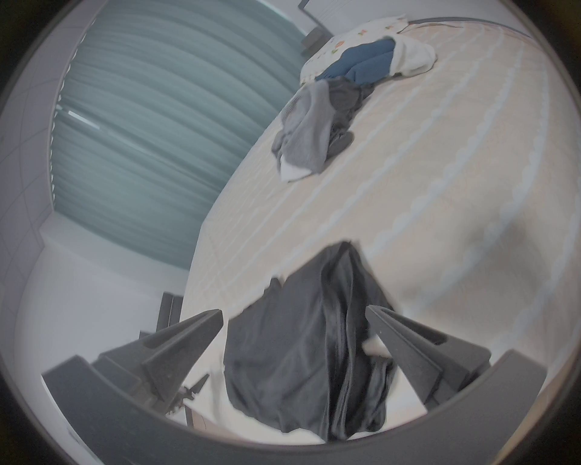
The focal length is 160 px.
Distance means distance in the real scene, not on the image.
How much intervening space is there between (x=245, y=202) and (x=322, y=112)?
42.2 centimetres

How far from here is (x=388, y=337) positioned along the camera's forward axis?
60mm

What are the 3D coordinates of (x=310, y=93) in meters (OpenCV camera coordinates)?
(0.039, -0.276, 0.247)

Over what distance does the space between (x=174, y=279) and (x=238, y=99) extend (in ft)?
8.346

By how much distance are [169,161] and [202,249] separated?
3.472ft

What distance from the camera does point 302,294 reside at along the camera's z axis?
0.197 meters

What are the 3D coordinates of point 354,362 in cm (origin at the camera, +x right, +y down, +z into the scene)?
(6.0, 12.0, 11.4)

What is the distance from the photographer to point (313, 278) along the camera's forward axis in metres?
0.190

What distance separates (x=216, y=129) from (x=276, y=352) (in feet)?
5.246

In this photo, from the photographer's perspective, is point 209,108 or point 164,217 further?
point 164,217

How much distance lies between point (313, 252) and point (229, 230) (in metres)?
0.468

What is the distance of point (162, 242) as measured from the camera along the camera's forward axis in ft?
5.901

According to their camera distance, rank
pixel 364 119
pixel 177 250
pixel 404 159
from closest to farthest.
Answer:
1. pixel 404 159
2. pixel 364 119
3. pixel 177 250

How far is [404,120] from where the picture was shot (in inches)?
7.24

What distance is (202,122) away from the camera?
43.00 inches

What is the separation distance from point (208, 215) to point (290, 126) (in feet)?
4.136

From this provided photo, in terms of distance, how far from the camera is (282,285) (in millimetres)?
250

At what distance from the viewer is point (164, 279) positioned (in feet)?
6.399

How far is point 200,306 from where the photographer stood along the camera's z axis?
0.558 m

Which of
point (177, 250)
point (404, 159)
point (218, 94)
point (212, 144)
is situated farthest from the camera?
point (177, 250)

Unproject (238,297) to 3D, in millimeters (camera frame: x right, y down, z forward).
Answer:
(-125, 155, 349)

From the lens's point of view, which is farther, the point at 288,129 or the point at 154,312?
the point at 154,312

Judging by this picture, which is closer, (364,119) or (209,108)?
(364,119)
